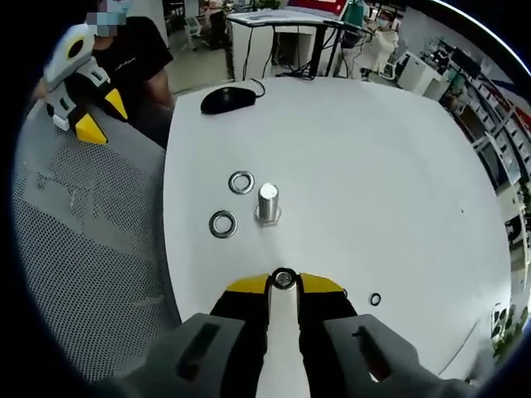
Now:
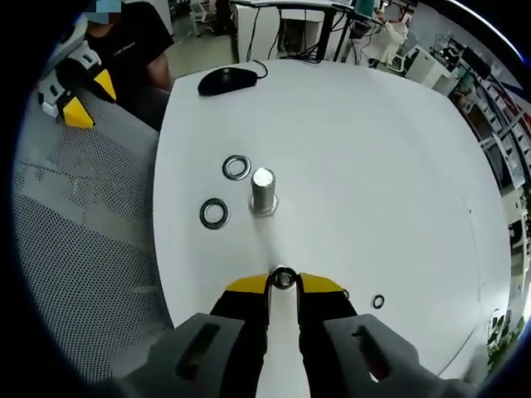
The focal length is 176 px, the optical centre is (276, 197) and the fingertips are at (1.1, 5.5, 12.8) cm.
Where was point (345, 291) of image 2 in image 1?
[345, 290]
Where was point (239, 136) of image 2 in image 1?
[242, 153]
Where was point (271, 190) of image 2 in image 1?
[275, 202]
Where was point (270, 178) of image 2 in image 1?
[275, 192]
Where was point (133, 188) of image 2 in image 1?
[141, 202]
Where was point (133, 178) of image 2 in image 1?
[140, 193]
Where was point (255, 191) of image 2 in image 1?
[260, 203]
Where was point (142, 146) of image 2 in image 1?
[150, 162]
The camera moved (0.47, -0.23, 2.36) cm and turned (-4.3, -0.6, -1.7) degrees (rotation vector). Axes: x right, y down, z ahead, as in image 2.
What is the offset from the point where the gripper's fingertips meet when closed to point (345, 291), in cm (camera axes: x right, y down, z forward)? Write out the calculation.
In image 1: (345, 290)
Lens distortion: too large to triangulate
Depth by eye ~ 16.5 cm
Right of the camera ~ 7.8 cm
Down from the camera ~ 10.5 cm
From the fingertips = (right, down, depth) - fingertips = (7.8, 10.5, 16.5) - (1.1, 5.5, 12.8) = (6.7, 5.0, 3.7) cm
If I closed now, would that point be between the fingertips? no
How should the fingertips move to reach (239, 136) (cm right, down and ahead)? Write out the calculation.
In image 1: (242, 153)
Lens distortion: small
Corrected for the turn = (242, 153) rotated by (4.3, 0.6, 1.7) degrees = (245, 138)
Parallax in x = 245 - 239 = 6 px, too small to triangulate
Depth by eye ~ 23.1 cm
Right of the camera ~ -5.2 cm
Down from the camera ~ -8.6 cm
From the fingertips = (right, down, depth) - fingertips = (-5.2, -8.6, 23.1) - (1.1, 5.5, 12.8) = (-6.3, -14.1, 10.3) cm
If I closed now, would that point be between the fingertips? no
